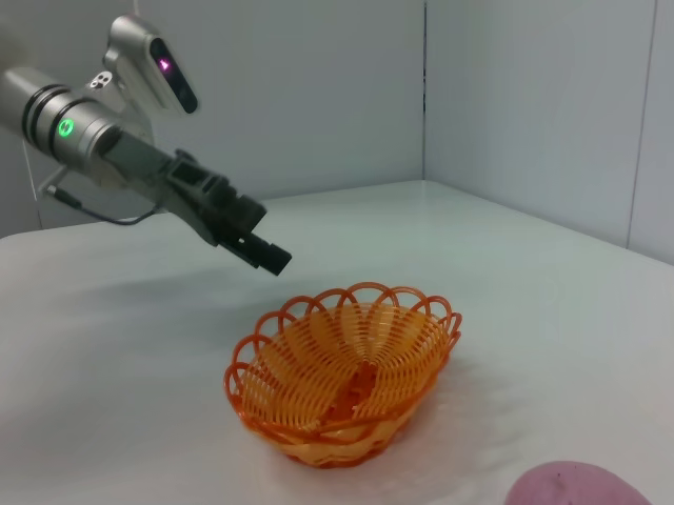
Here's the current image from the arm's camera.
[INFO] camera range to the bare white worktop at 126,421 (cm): 38.8
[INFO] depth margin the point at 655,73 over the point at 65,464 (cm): 24.7
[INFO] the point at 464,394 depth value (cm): 40.0
